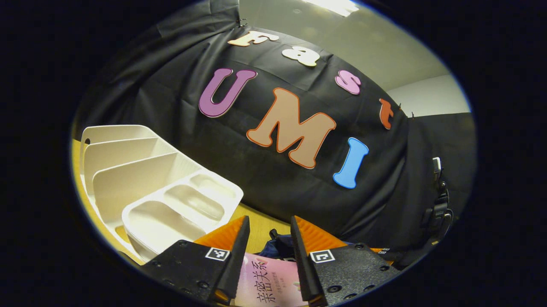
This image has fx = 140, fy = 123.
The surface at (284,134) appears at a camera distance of 58 centimetres.
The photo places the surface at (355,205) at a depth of 63 centimetres.
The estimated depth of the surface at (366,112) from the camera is 62 centimetres.
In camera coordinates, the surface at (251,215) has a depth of 56 centimetres.
